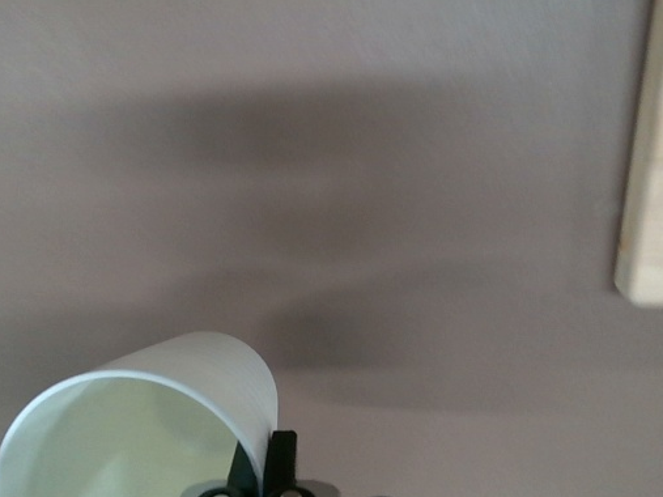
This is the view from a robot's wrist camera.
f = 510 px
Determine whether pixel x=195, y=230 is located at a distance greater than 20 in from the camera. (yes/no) No
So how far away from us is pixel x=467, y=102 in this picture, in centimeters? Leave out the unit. 20
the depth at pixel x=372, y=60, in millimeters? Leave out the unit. 194
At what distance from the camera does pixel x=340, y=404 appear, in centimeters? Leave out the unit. 25
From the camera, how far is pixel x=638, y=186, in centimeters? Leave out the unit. 19
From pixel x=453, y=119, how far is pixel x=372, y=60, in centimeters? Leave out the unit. 4
